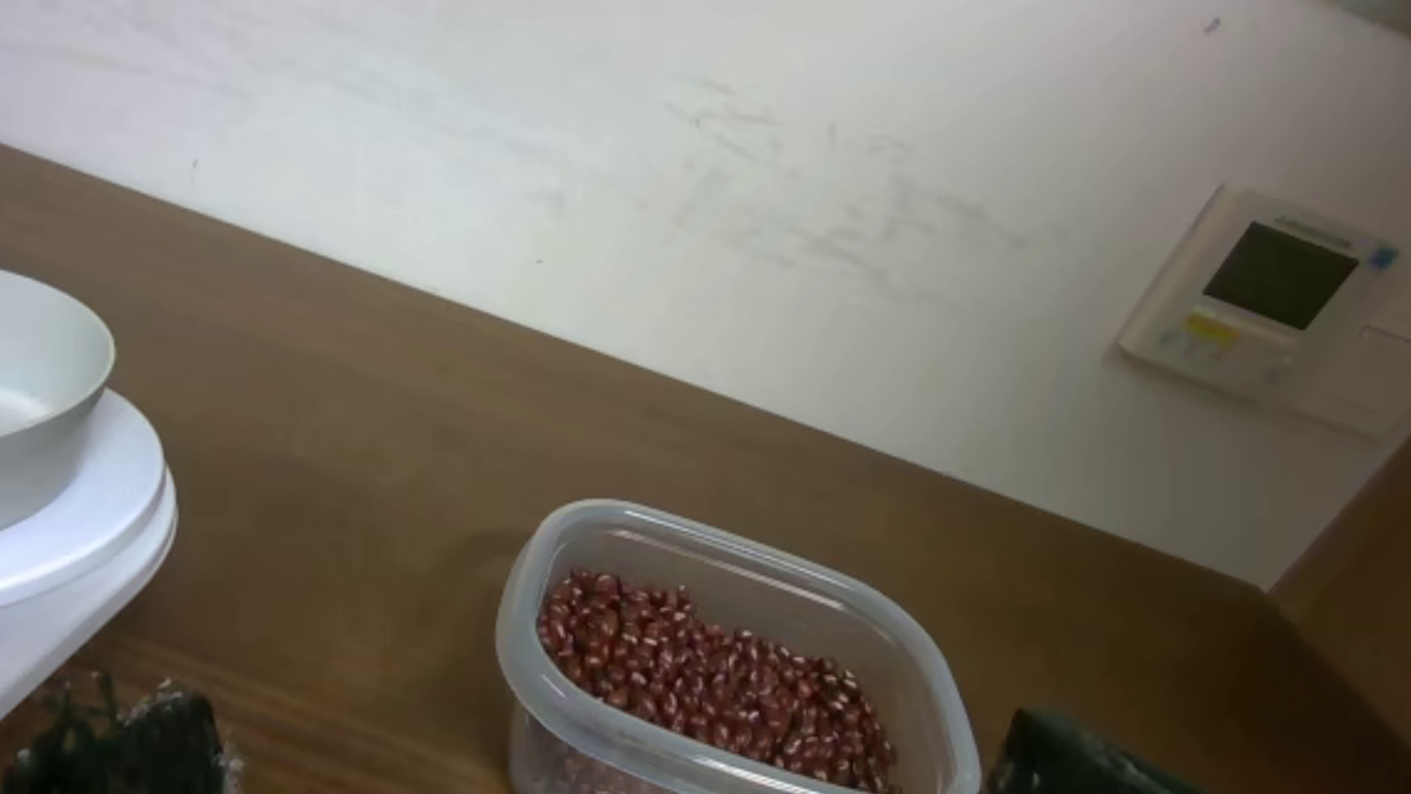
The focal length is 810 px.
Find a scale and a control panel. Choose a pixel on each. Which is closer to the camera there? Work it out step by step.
Scale: pixel (16, 559), depth ≈ 24.6 cm
Control panel: pixel (1268, 296), depth ≈ 54.8 cm
Depths: 24.6 < 54.8
Closer: scale
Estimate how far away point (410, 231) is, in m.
0.599
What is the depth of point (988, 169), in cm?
54.0
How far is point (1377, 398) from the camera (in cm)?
57.6
